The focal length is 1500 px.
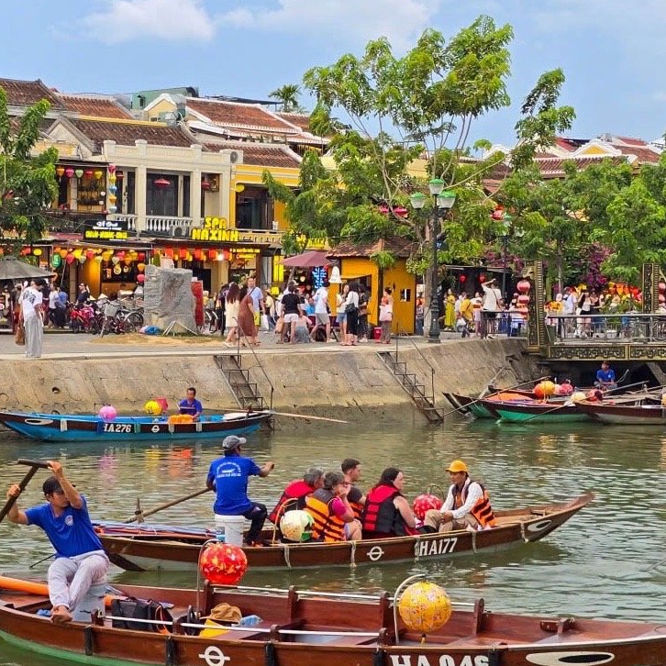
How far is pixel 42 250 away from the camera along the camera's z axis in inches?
1797

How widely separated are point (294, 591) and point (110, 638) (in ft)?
5.09

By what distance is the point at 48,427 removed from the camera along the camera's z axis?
87.4 feet

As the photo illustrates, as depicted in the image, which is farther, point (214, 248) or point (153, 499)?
point (214, 248)

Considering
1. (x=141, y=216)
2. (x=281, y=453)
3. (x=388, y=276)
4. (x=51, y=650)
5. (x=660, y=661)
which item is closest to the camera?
(x=660, y=661)

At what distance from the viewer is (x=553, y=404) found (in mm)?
33084

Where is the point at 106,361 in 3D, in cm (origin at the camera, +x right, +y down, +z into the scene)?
(-453, 58, 3009)

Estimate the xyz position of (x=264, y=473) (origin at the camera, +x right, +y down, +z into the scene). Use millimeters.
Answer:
(-782, 1611, 17172)

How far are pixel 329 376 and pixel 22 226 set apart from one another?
10343 millimetres

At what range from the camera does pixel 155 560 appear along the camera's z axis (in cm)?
1597

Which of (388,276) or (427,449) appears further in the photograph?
(388,276)

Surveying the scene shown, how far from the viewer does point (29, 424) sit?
2651cm

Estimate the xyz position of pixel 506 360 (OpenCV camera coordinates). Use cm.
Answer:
(440, 68, 3796)

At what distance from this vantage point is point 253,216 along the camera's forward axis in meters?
54.9

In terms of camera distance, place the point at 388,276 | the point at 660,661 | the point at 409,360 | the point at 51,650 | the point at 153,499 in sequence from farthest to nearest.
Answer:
the point at 388,276 > the point at 409,360 > the point at 153,499 > the point at 51,650 > the point at 660,661

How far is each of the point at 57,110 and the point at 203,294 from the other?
12.6 m

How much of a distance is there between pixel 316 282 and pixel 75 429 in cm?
2324

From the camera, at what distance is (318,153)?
57.1m

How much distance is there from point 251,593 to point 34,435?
1356 centimetres

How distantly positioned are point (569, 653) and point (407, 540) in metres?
5.61

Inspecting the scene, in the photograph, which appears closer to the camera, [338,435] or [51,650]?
[51,650]

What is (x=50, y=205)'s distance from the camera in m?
41.0

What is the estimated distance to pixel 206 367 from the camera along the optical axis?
31504 millimetres
